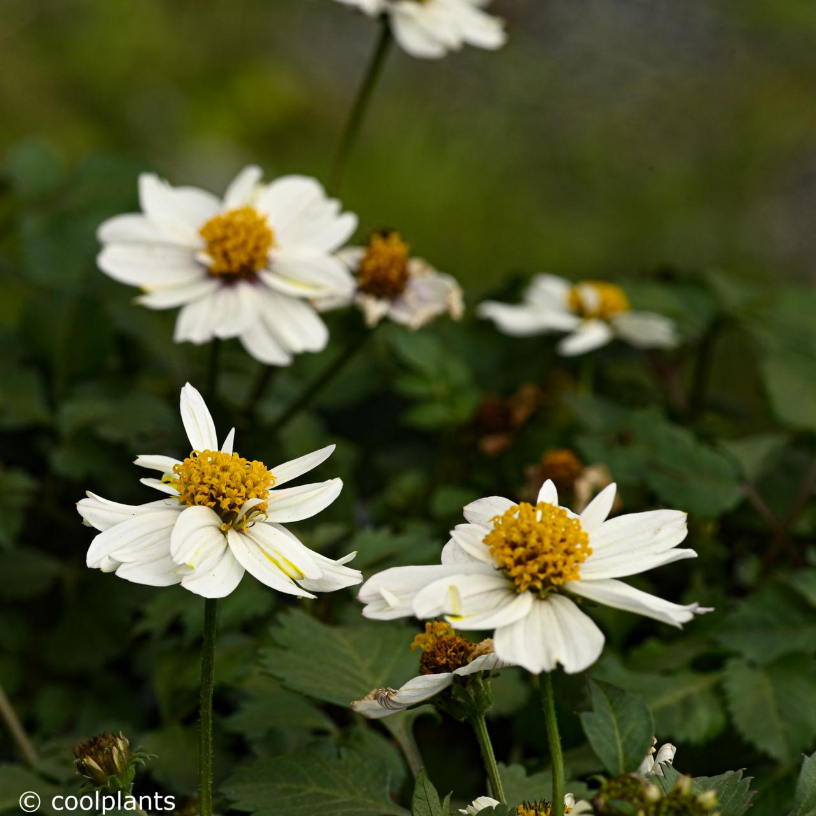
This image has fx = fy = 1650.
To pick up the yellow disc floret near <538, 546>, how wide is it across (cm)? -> approximately 1.2 centimeters
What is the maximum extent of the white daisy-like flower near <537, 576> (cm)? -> approximately 4.0 centimeters
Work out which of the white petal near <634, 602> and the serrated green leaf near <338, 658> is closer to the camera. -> the white petal
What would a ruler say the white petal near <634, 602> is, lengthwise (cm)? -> approximately 1.7 centimeters
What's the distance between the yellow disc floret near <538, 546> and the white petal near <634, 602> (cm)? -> approximately 1.4 centimeters
